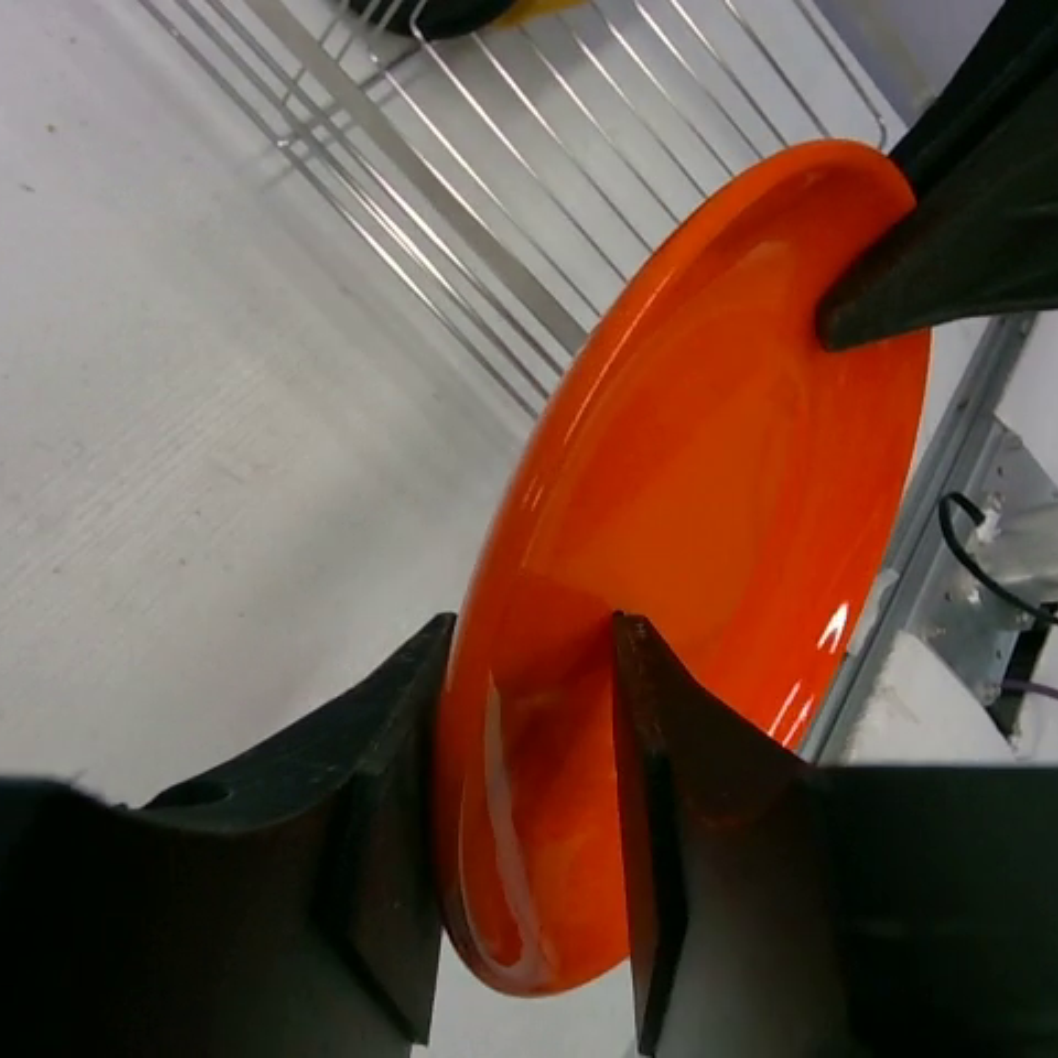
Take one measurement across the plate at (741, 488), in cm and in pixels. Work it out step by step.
Actual size ≈ 13.8 cm
Opposite edges: (501, 991), (856, 141)
Apparent size = √((856 - 501)² + (991 - 141)²) = 921 px
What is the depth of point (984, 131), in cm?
14.2
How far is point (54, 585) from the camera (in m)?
0.316
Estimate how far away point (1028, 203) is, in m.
0.141
